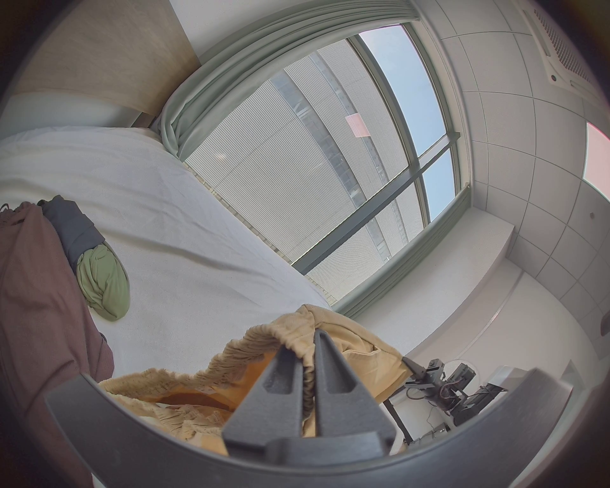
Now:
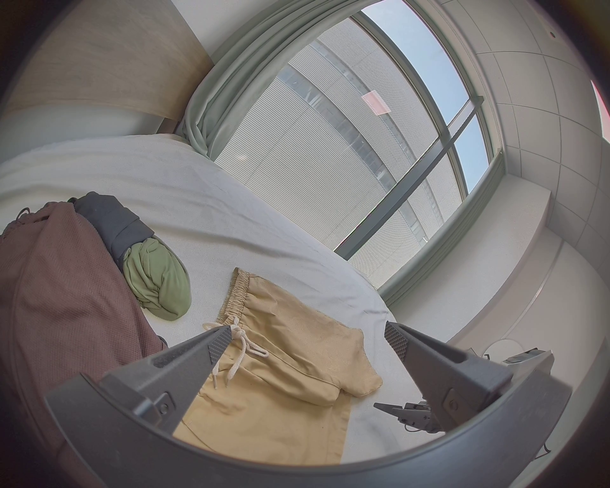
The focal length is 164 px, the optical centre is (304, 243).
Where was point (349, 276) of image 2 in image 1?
[300, 291]
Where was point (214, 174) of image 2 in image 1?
[178, 177]
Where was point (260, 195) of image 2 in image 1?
[224, 201]
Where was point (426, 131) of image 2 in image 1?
[399, 159]
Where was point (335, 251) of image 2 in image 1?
[297, 262]
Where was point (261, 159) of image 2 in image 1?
[229, 166]
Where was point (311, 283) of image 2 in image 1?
[255, 297]
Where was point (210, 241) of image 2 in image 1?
[157, 250]
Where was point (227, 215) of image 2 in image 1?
[180, 223]
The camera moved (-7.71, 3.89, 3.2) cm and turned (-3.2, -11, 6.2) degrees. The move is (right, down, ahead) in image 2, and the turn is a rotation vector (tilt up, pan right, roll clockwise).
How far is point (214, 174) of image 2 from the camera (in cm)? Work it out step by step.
Match in image 1: (178, 177)
Lens distortion: too large to triangulate
Depth ≈ 72.9 cm
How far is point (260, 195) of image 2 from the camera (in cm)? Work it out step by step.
Match in image 1: (224, 201)
Lens distortion: too large to triangulate
Depth ≈ 115.8 cm
